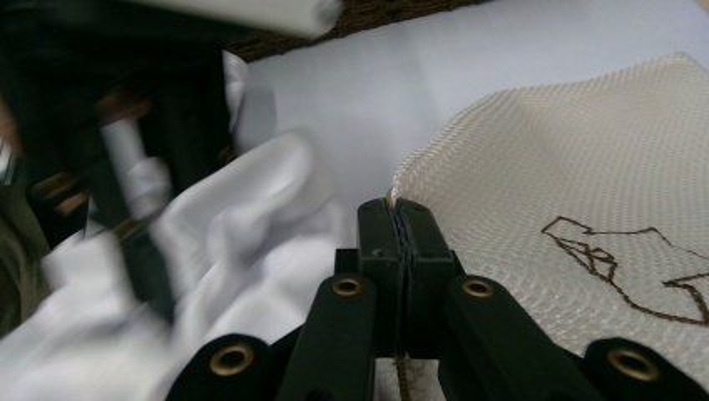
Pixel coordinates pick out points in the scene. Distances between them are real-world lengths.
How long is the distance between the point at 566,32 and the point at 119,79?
0.33 meters

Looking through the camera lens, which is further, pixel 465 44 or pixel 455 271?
pixel 465 44

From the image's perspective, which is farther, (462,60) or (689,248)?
(462,60)

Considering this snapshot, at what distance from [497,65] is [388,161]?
0.415 ft

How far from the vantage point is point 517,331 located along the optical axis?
6.1 cm

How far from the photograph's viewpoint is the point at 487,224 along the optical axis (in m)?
0.20

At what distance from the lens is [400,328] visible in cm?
8.3

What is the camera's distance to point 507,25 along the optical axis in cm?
31.5

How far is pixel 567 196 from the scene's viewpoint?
22.1 centimetres

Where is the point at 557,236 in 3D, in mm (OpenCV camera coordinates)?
(116, 21, 206)

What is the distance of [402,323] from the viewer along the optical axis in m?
0.08

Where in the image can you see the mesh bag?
(586, 192)

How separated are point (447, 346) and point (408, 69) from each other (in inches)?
10.61

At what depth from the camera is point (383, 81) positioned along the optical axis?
0.986 ft

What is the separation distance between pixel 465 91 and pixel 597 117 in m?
0.09

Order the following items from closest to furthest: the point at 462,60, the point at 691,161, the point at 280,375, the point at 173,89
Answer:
the point at 280,375 → the point at 173,89 → the point at 691,161 → the point at 462,60

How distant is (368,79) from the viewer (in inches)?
11.93

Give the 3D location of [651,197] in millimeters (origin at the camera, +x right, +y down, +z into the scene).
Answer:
(182, -1, 221)
